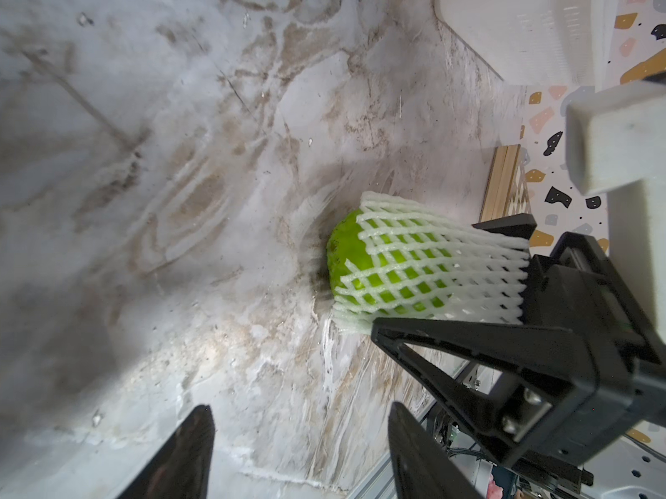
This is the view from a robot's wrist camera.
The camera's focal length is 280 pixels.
<question>Distance of the counter @ (124, 172) from the lens?
A) 92 millimetres
B) 43 millimetres
C) 197 millimetres
D) 20 millimetres</question>
<answer>A</answer>
<question>Which of the two, the point at (158, 64) or the point at (509, 139), is further from the camera?
A) the point at (509, 139)
B) the point at (158, 64)</question>
<answer>A</answer>
<question>Now find how far the point at (509, 139) is from the point at (473, 412).
A) 2264 millimetres
B) 524 millimetres
C) 1089 millimetres
D) 4707 millimetres</question>
<answer>B</answer>
<question>Measure how far the counter @ (124, 172) and the point at (442, 167) are from each other.
A) 135 millimetres
B) 295 millimetres</question>
<answer>B</answer>
<question>Which is closer to the camera if you compare the point at (442, 167) and the point at (132, 377)?
A) the point at (132, 377)
B) the point at (442, 167)</question>
<answer>A</answer>
<question>Report the depth value at the point at (448, 33).
A) 191 millimetres
B) 128 millimetres
C) 286 millimetres</question>
<answer>C</answer>
<question>What's the depth to the point at (116, 199)?
A) 166 millimetres
B) 91 millimetres</question>
<answer>B</answer>
